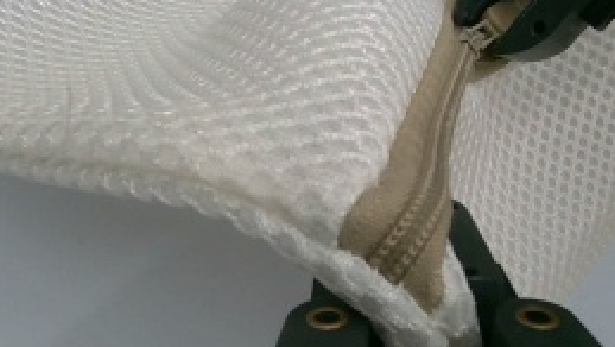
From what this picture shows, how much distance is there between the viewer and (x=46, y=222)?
13.2 cm

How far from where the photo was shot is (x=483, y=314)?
0.073 meters

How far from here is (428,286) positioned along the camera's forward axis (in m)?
0.073

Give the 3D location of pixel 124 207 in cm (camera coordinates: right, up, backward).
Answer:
(-4.7, -0.9, -13.8)

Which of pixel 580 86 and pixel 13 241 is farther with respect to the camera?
pixel 580 86

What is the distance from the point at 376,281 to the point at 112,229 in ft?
0.286

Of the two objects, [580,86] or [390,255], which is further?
[580,86]

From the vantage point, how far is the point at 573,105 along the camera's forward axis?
6.07 inches

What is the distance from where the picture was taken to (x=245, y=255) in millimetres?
129

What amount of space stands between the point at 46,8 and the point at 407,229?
0.121 m

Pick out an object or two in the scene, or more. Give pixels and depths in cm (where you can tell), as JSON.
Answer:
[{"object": "tan zipper", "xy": [421, 207]}, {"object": "slider", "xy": [480, 36], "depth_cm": 11.2}]

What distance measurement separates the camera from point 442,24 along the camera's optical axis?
11.5 centimetres

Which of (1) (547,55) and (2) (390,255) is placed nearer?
(2) (390,255)

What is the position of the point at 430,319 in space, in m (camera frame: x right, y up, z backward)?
(0.018, -0.021, -0.071)

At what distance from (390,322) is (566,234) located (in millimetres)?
101

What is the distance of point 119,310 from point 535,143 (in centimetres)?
12.3

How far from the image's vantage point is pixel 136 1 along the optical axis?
0.549 feet

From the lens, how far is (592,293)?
0.511 feet
